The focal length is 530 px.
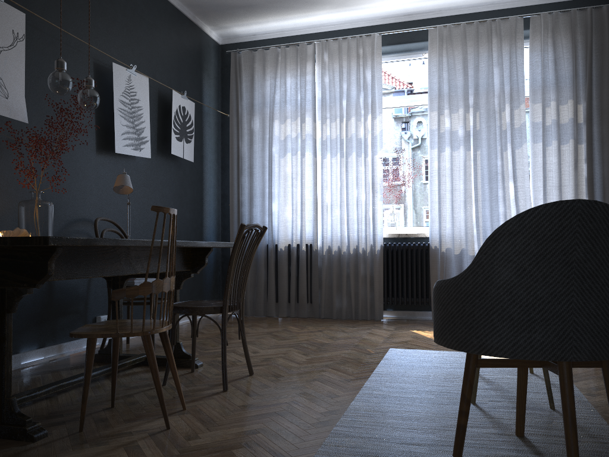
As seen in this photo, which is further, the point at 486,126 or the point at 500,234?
the point at 486,126

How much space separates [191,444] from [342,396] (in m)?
0.83

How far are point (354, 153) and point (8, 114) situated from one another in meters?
3.12

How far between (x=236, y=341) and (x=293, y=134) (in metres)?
2.35

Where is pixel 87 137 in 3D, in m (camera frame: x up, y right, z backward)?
(0.70, -1.53, -3.72)

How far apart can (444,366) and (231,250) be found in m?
2.98

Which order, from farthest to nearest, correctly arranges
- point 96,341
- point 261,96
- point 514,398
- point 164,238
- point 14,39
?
point 261,96 → point 164,238 → point 14,39 → point 514,398 → point 96,341

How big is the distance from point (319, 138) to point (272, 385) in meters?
3.17

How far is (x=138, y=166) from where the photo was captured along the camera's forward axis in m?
4.31

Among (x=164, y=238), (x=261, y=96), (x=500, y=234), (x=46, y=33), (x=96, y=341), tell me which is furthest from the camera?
(x=261, y=96)

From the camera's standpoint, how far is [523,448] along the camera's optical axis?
1.77 m

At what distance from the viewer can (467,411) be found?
67.0 inches

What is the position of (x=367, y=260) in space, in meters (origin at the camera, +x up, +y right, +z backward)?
(-0.22, 0.61, -5.06)

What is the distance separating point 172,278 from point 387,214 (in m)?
3.40

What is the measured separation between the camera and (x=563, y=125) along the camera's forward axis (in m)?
4.62

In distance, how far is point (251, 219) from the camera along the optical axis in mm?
5469

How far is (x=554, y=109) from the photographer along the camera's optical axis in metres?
4.68

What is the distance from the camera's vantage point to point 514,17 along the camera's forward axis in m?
4.74

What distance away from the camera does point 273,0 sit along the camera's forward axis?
490 cm

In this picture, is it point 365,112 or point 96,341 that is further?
point 365,112

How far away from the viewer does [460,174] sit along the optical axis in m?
4.89

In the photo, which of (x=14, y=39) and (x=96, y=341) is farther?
(x=14, y=39)

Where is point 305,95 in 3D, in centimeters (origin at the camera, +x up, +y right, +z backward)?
(143, 1, -532)
